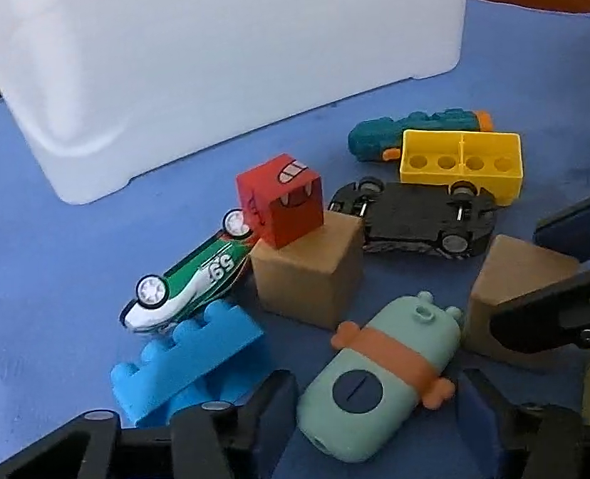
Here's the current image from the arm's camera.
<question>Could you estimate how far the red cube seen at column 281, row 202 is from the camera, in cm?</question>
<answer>16.3 cm.</answer>
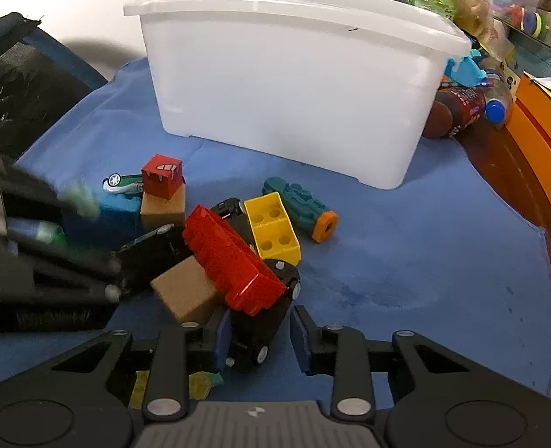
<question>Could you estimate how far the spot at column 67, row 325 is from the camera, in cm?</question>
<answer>10.1 cm.</answer>
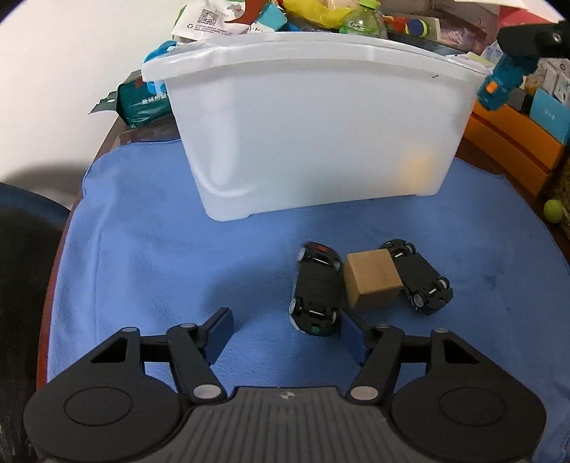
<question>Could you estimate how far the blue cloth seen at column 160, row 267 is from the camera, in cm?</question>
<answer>18.8 cm.</answer>
